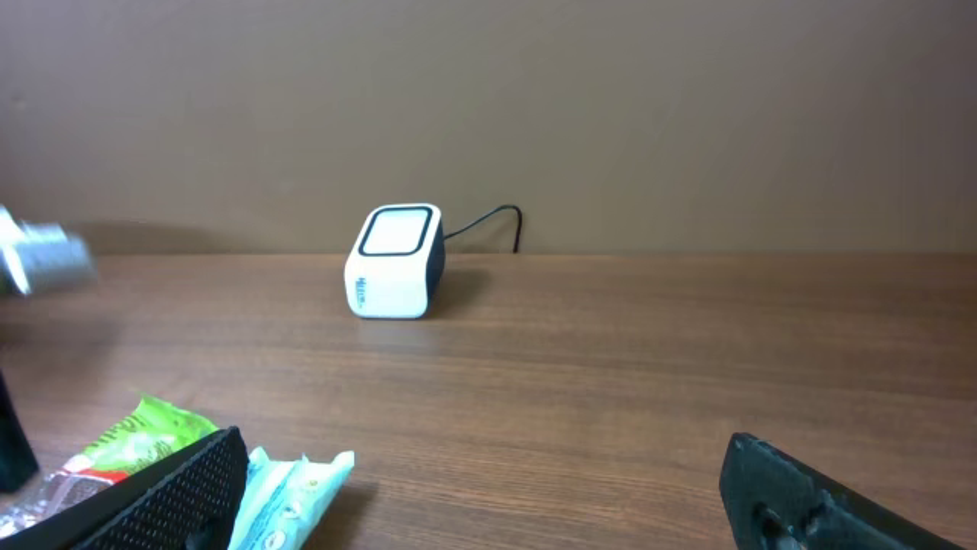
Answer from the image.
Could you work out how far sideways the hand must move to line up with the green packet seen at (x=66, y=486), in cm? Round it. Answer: 26 centimeters left or so.
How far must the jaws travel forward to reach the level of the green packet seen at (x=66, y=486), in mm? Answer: Approx. 148 millimeters.
